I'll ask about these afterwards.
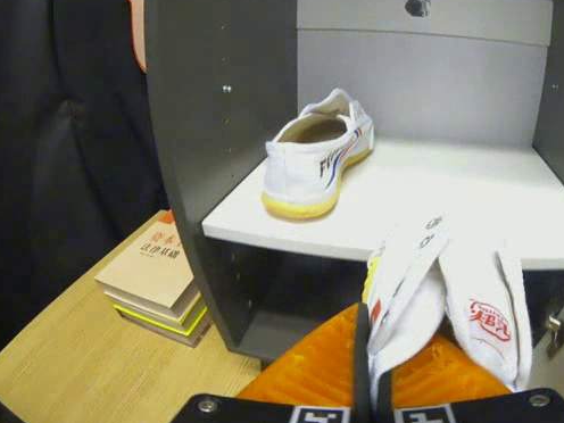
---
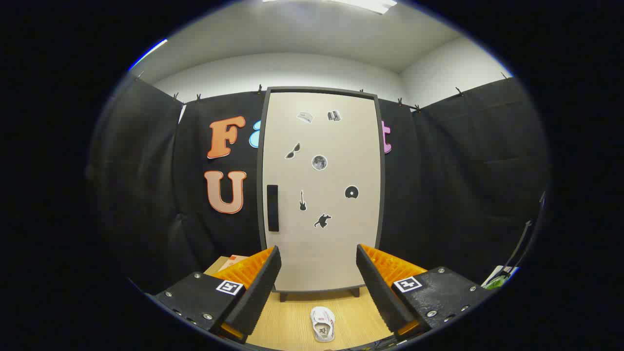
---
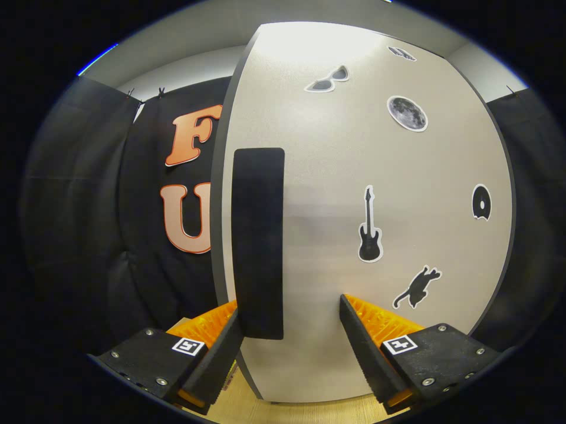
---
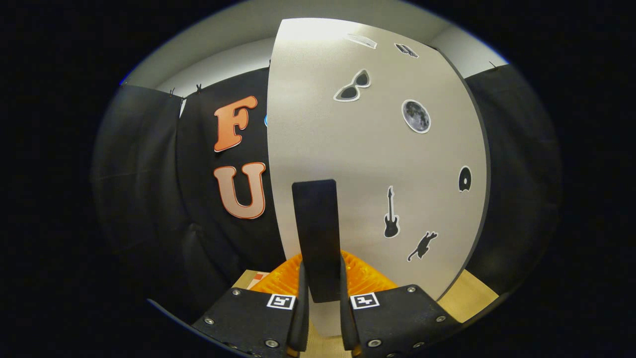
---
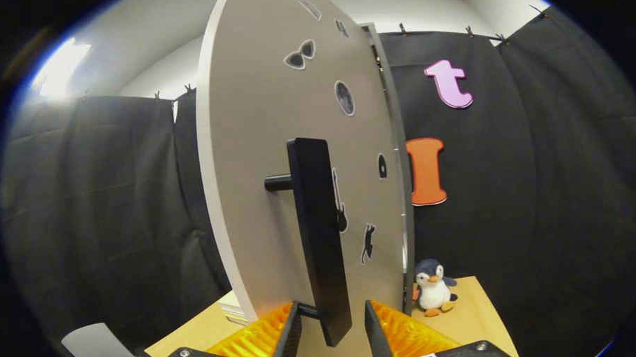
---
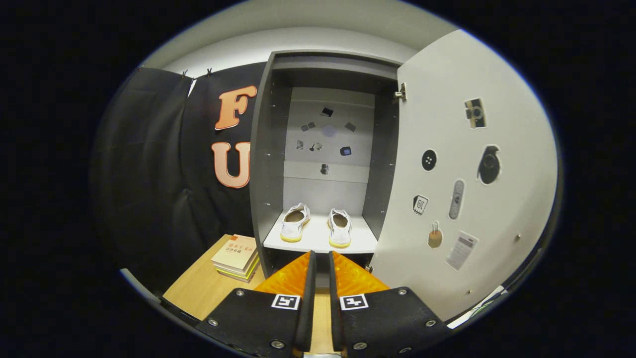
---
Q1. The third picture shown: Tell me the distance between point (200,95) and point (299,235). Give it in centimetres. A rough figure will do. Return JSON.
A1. {"answer_cm": 96}

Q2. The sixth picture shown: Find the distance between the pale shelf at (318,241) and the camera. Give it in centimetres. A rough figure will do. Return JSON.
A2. {"answer_cm": 47}

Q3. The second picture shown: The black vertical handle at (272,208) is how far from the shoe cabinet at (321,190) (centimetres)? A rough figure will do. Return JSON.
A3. {"answer_cm": 16}

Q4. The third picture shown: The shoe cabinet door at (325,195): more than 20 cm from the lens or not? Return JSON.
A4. {"answer": false}

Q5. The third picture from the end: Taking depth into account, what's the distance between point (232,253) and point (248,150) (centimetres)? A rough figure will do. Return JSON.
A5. {"answer_cm": 71}

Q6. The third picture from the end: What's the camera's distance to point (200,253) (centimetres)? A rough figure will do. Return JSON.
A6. {"answer_cm": 75}

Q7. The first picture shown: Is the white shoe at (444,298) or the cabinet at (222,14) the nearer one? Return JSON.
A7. {"answer": "white shoe"}

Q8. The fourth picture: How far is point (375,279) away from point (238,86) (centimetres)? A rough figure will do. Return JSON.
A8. {"answer_cm": 109}

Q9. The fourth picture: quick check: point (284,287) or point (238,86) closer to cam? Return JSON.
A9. {"answer": "point (284,287)"}

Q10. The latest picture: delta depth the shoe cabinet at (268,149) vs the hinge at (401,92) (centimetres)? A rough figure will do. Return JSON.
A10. {"answer_cm": 12}

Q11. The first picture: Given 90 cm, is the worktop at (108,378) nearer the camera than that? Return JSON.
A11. {"answer": true}

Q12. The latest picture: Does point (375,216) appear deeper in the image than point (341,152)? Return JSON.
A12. {"answer": false}

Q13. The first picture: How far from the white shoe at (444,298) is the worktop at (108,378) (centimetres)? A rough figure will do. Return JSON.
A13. {"answer_cm": 57}

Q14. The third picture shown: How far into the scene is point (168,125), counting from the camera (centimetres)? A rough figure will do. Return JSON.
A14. {"answer_cm": 71}

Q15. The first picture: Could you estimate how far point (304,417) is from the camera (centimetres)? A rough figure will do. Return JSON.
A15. {"answer_cm": 7}

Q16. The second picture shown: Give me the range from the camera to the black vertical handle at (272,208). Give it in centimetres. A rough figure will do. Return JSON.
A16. {"answer_cm": 44}

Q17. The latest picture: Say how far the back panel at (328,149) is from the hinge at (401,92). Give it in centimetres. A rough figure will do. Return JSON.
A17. {"answer_cm": 40}

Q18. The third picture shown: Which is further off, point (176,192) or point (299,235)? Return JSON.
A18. {"answer": "point (176,192)"}

